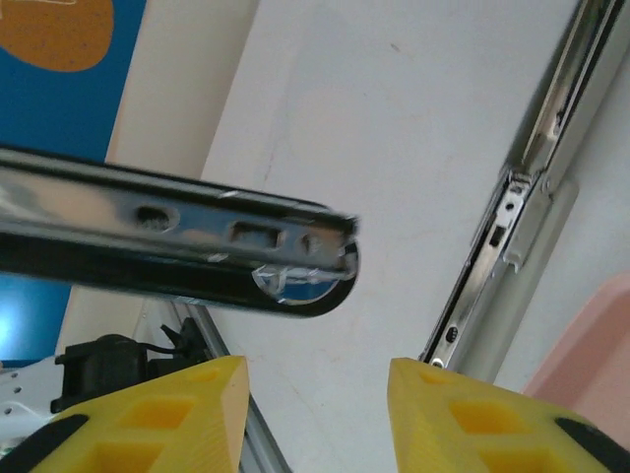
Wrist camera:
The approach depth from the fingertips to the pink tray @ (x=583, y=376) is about 2.2in.
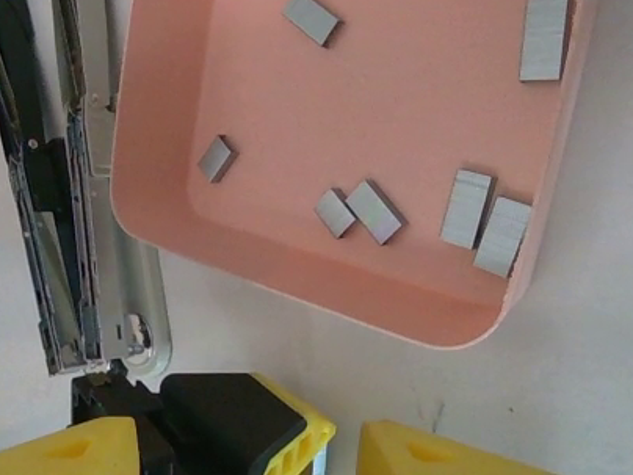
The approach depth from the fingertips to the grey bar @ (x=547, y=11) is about 5.4in.
